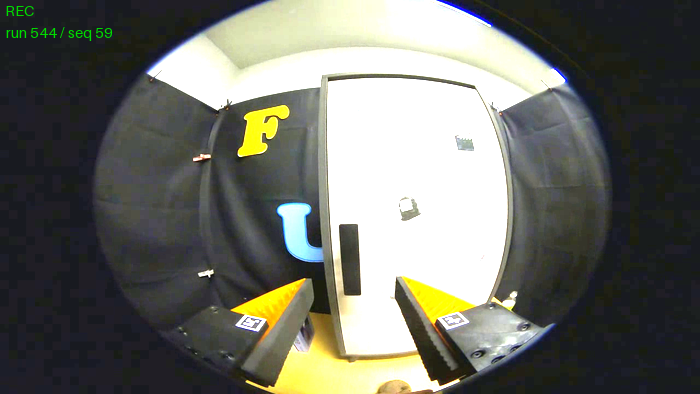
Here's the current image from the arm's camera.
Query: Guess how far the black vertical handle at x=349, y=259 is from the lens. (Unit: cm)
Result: 29.9 cm.
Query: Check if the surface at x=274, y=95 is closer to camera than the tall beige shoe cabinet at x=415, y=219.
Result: No.
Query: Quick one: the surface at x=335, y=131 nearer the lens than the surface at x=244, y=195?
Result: Yes.
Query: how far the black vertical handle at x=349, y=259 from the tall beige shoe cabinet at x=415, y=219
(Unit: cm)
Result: 13.8 cm.
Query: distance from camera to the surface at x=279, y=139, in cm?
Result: 77.8 cm.
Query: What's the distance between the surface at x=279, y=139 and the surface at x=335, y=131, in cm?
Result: 62.1 cm.
